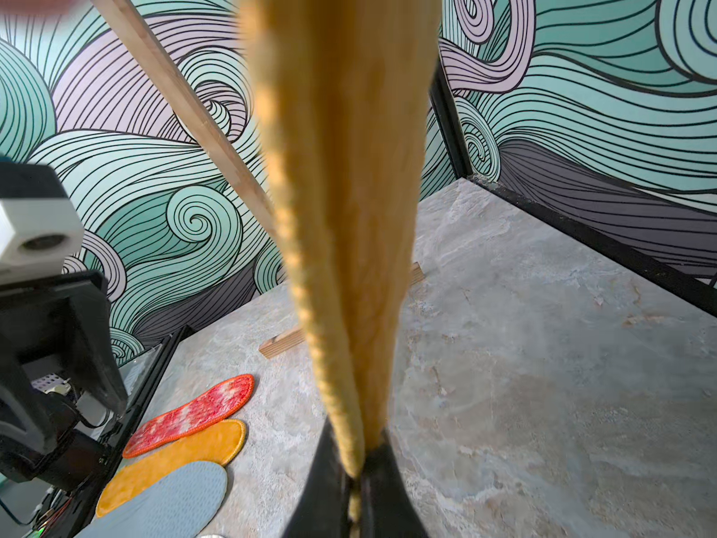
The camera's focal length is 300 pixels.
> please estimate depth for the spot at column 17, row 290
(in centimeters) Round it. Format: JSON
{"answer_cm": 19}
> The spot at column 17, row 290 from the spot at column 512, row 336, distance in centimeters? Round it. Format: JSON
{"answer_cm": 41}
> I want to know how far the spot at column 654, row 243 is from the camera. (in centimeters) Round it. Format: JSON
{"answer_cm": 30}
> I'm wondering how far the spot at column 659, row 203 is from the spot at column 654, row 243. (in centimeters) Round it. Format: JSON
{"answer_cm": 4}
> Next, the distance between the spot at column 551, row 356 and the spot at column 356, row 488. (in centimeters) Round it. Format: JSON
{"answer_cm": 27}
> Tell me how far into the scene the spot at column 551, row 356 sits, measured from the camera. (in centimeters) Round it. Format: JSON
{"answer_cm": 28}
